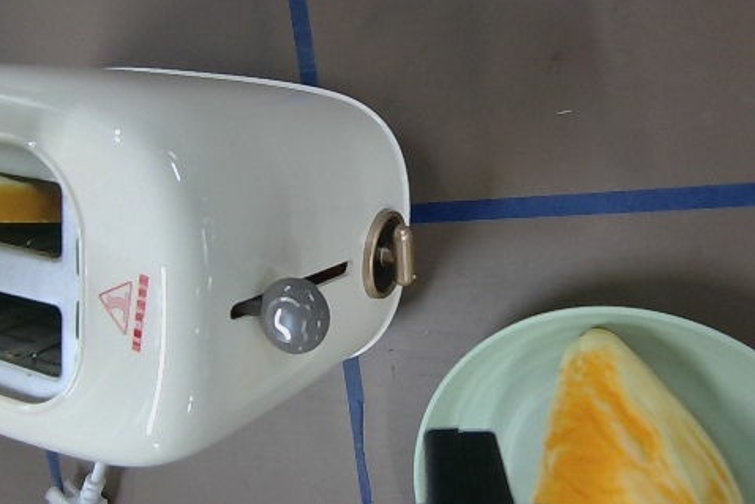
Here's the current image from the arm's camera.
The lateral shift required before the jaws line up with the grey round knob is 2 inches left.
Along the tool axis, the grey round knob sits beyond the tool tip by 3 inches.
